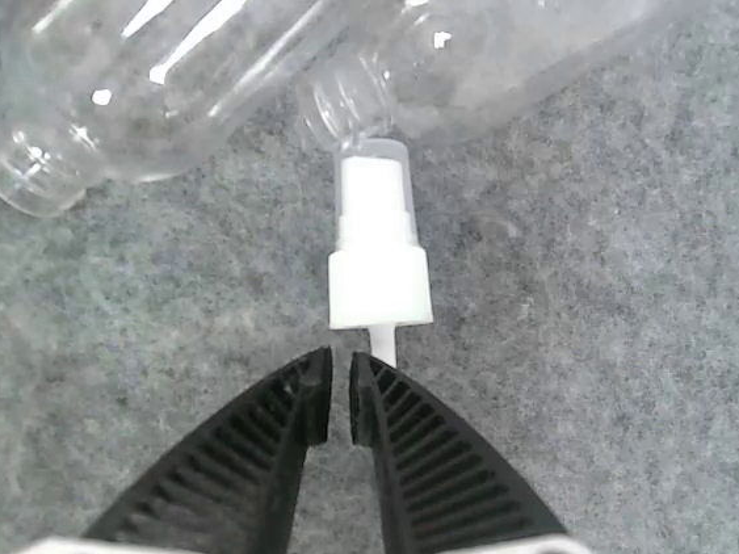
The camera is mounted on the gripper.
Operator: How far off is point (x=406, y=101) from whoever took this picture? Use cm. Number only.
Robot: 15.9
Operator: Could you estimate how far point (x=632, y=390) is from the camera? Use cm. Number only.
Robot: 17.0
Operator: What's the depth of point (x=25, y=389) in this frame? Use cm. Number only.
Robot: 13.4
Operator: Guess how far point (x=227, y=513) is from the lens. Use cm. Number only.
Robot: 8.7
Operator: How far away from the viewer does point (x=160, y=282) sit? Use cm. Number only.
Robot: 14.2
